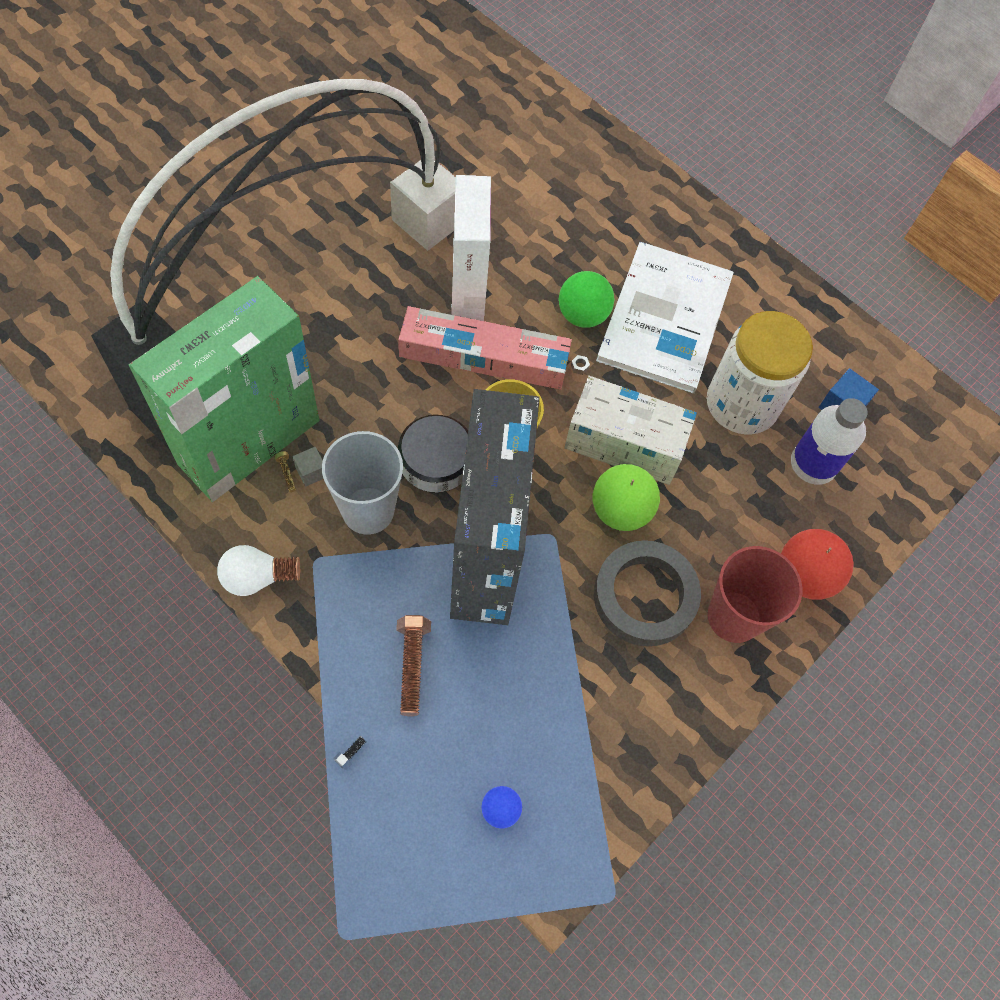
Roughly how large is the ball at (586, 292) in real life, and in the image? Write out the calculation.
Actual size: about 6.5 cm
Opposite edges: (586, 271), (586, 327)
Apparent size = 327 - 271 = 56 px
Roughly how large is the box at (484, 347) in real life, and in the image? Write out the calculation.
Actual size: about 19.7 cm
Opposite edges: (401, 331), (566, 364)
Apparent size = sqrt((566 - 401)^2 + (364 - 331)^2) = 168 px
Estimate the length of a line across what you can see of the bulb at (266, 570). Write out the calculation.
Actual size: about 8.3 cm
Opposite edges: (217, 570), (299, 570)
Apparent size = 299 - 217 = 82 px
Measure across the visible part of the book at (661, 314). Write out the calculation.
Actual size: about 12.3 cm
Opposite edges: (618, 300), (713, 332)
Apparent size = sqrt((713 - 618)^2 + (332 - 300)^2) = 100 px
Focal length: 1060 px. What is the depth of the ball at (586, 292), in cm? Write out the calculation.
Depth = focal length * actual size / apparent size = 1060 * 6.5 / 56 = 123.0 cm
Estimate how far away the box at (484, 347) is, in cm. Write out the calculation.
Depth = focal length * actual size / apparent size = 1060 * 19.7 / 168 = 124.3 cm
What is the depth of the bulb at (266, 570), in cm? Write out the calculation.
Depth = focal length * actual size / apparent size = 1060 * 8.3 / 82 = 107.3 cm
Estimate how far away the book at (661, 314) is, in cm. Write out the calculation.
Depth = focal length * actual size / apparent size = 1060 * 12.3 / 100 = 130.4 cm
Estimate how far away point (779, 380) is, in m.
1.143
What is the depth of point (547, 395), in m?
1.258
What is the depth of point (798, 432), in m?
1.258
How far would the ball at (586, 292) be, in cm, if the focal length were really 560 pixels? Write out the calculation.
Depth = focal length * actual size / apparent size = 560 * 6.5 / 56 = 65.0 cm
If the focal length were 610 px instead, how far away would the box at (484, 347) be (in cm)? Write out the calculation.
Depth = focal length * actual size / apparent size = 610 * 19.7 / 168 = 71.5 cm
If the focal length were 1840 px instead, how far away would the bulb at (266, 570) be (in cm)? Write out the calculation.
Depth = focal length * actual size / apparent size = 1840 * 8.3 / 82 = 186.2 cm
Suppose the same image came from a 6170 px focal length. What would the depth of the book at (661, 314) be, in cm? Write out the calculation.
Depth = focal length * actual size / apparent size = 6170 * 12.3 / 100 = 758.9 cm
